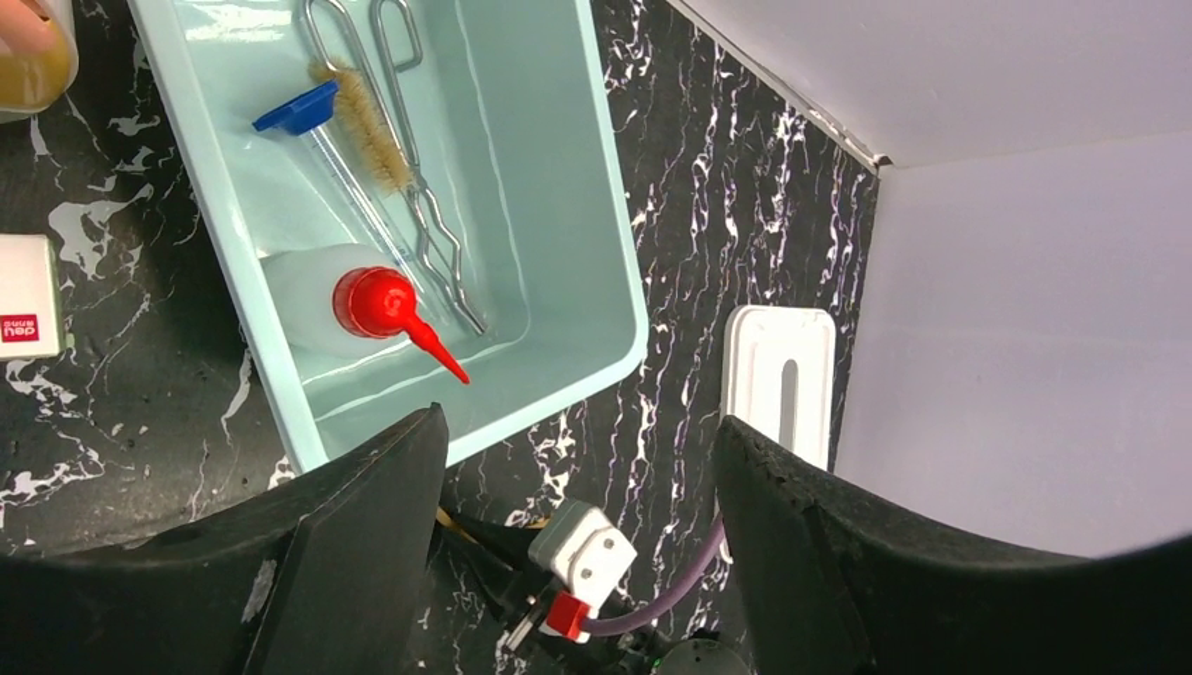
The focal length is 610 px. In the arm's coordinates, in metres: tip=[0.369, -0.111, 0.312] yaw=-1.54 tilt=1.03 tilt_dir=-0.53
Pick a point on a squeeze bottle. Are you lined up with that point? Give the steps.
Squeeze bottle: at (331, 298)
Spot straight below the gripper: (262, 347)
Error right in the picture ~ 0.002 m
Error up in the picture ~ 0.029 m
Picture right, in the arm's axes = (cos(yaw), sin(yaw)) = (cos(-1.54), sin(-1.54)) = (0.031, -1.000)
Picture up, in the arm's axes = (-sin(yaw), cos(yaw)) = (1.000, 0.031)
Move = error right * picture right + error up * picture up = 0.002 * (0.031, -1.000) + 0.029 * (1.000, 0.031) = (0.029, -0.001) m
Goal = tip + move = (0.369, -0.111) + (0.029, -0.001) = (0.398, -0.112) m
Distance to move = sqrt(0.029**2 + (-0.001)**2) = 0.029 m
Lined up (within 0.02 m)? 0.029 >= 0.02, so no
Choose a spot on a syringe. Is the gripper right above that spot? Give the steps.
Syringe: at (345, 176)
Spot straight below the gripper: (262, 347)
Error right in the picture ~ 0.049 m
Error up in the picture ~ 0.108 m
Picture right, in the arm's axes = (cos(yaw), sin(yaw)) = (cos(-1.54), sin(-1.54)) = (0.031, -1.000)
Picture up, in the arm's axes = (-sin(yaw), cos(yaw)) = (1.000, 0.031)
Move = error right * picture right + error up * picture up = 0.049 * (0.031, -1.000) + 0.108 * (1.000, 0.031) = (0.110, -0.046) m
Goal = tip + move = (0.369, -0.111) + (0.110, -0.046) = (0.479, -0.157) m
Distance to move = sqrt(0.110**2 + (-0.046)**2) = 0.119 m
Lined up (within 0.02 m)? 0.119 >= 0.02, so no
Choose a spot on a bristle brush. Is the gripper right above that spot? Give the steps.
Bristle brush: at (368, 120)
Spot straight below the gripper: (262, 347)
Error right in the picture ~ 0.059 m
Error up in the picture ~ 0.141 m
Picture right, in the arm's axes = (cos(yaw), sin(yaw)) = (cos(-1.54), sin(-1.54)) = (0.031, -1.000)
Picture up, in the arm's axes = (-sin(yaw), cos(yaw)) = (1.000, 0.031)
Move = error right * picture right + error up * picture up = 0.059 * (0.031, -1.000) + 0.141 * (1.000, 0.031) = (0.143, -0.055) m
Goal = tip + move = (0.369, -0.111) + (0.143, -0.055) = (0.512, -0.166) m
Distance to move = sqrt(0.143**2 + (-0.055)**2) = 0.153 m
Lined up (within 0.02 m)? 0.153 >= 0.02, so no
